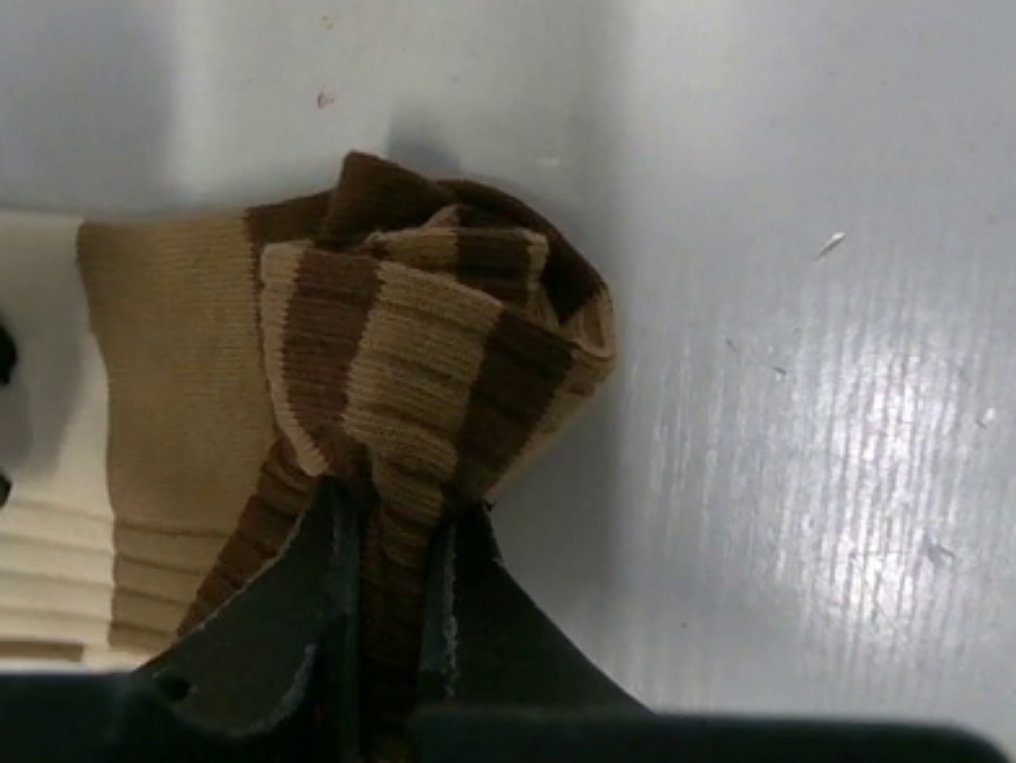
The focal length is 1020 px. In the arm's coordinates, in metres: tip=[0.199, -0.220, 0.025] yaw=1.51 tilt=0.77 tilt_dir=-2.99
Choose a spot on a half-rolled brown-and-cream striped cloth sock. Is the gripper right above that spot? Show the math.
Half-rolled brown-and-cream striped cloth sock: at (389, 332)
Spot straight below the gripper: (444, 482)
Offset right in the image ≈ 0.001 m
Offset up in the image ≈ 0.027 m
Image right, in the arm's axes = (cos(yaw), sin(yaw)) = (cos(1.51), sin(1.51)) = (0.061, 0.998)
Image up, in the arm's axes = (-sin(yaw), cos(yaw)) = (-0.998, 0.061)
Move = offset right × image right + offset up × image up = 0.001 × (0.061, 0.998) + 0.027 × (-0.998, 0.061) = (-0.027, 0.003) m
Target = tip + move = (0.199, -0.220) + (-0.027, 0.003) = (0.172, -0.217) m
Distance to move = √((-0.027)² + 0.003²) = 0.027 m
Lined up (within 0.02 m)? 0.027 ≥ 0.02, so no
